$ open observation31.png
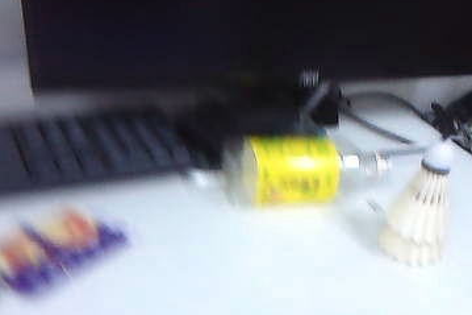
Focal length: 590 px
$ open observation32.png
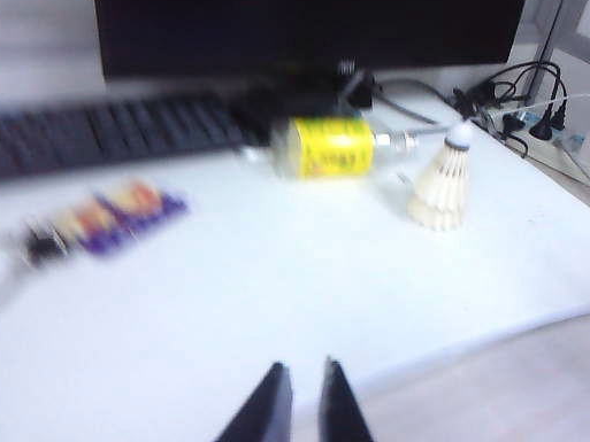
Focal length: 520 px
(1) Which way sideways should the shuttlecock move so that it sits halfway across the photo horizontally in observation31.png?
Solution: left
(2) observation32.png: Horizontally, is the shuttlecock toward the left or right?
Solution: right
